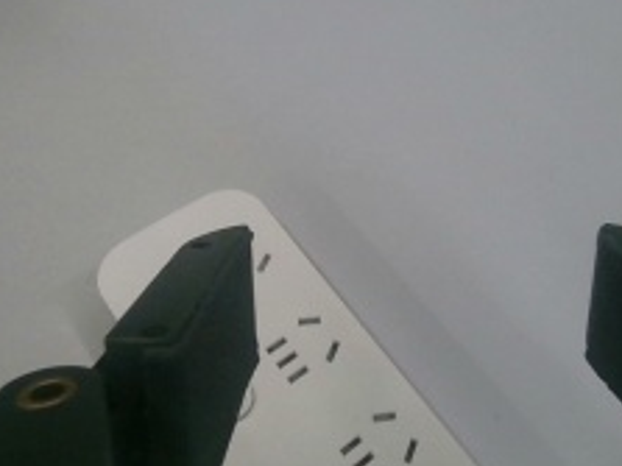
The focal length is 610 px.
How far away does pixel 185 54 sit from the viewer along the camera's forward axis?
0.317 meters

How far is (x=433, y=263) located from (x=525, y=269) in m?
0.042

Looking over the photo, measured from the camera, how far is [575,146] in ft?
0.984

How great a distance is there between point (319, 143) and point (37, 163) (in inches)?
5.01

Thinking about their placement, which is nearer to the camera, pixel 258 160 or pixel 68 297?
pixel 68 297

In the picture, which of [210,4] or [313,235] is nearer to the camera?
[313,235]

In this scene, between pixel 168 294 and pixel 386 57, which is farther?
pixel 386 57

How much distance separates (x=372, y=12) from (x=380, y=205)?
12.8cm

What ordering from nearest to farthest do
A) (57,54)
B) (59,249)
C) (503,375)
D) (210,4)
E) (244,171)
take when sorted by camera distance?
(503,375) → (59,249) → (244,171) → (57,54) → (210,4)

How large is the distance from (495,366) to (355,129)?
13.1 centimetres

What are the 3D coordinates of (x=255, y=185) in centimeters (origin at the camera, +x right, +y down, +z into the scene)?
(-2.5, -2.2, 28.0)

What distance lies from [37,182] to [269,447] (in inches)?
6.35

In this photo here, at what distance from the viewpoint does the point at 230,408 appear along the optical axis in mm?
90

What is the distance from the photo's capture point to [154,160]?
28.4cm

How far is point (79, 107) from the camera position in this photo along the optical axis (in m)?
0.297

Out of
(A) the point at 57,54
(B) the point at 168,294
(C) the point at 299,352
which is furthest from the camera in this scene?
(A) the point at 57,54

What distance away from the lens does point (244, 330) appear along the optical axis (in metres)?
0.099

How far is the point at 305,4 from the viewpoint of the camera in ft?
1.117

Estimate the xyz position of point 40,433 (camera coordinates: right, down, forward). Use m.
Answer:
(-0.027, 0.020, 0.064)

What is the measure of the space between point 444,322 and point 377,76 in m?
0.137

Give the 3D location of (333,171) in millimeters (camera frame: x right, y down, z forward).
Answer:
(11, -29, 285)

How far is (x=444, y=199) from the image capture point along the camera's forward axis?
0.920 ft

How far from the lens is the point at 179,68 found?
31.2 centimetres
